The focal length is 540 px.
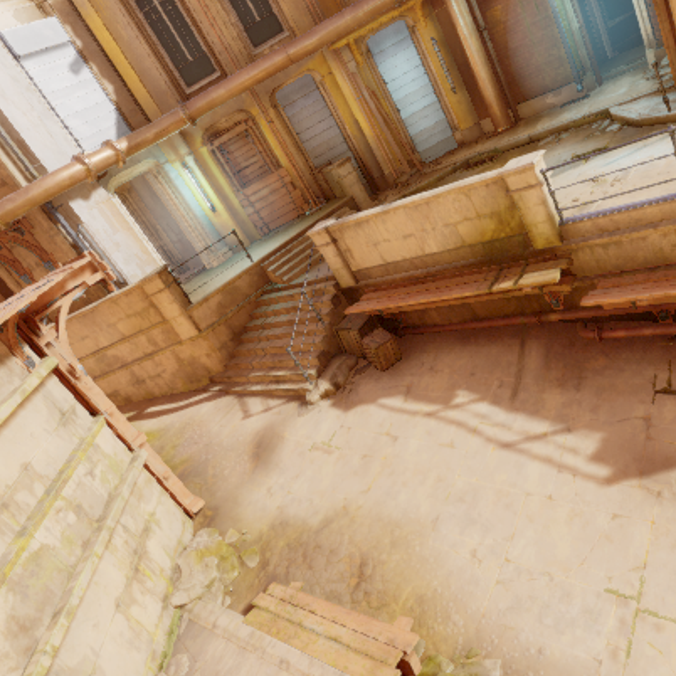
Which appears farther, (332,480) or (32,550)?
(332,480)

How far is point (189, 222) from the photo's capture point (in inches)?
636

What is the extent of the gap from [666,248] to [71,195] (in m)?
13.1

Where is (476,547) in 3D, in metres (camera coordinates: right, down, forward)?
(1.98, 2.92, 7.63)

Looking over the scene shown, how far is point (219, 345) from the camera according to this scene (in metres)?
14.2

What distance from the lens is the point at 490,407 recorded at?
935 centimetres

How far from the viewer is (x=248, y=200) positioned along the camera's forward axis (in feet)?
53.6

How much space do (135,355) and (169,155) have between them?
580 centimetres

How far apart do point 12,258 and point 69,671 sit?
1125 cm

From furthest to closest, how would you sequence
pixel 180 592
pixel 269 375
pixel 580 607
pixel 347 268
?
pixel 269 375 > pixel 347 268 > pixel 180 592 > pixel 580 607

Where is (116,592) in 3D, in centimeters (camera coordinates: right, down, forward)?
(-306, 354, 796)

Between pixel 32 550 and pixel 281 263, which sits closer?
pixel 32 550

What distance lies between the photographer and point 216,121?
50.6 ft

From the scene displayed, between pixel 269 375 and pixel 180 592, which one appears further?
pixel 269 375

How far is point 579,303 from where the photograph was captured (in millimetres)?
9125

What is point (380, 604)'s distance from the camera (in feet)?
24.5

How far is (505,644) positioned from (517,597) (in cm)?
60

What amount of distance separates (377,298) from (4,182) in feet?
31.4

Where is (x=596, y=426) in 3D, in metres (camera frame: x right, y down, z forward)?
(4.03, 1.35, 8.21)

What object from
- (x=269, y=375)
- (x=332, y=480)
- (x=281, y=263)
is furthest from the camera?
(x=281, y=263)

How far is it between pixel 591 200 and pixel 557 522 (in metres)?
5.08

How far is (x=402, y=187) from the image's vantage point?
15390 millimetres

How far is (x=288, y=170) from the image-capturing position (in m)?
16.1
